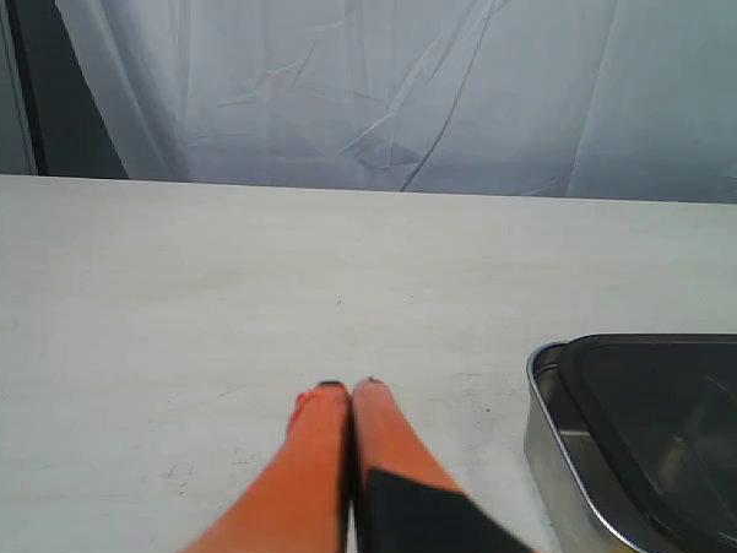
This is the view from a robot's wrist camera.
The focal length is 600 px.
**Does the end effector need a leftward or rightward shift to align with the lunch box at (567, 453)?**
right

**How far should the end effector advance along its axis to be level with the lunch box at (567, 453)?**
approx. 0.139 m

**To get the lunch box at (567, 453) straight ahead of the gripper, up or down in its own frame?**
down

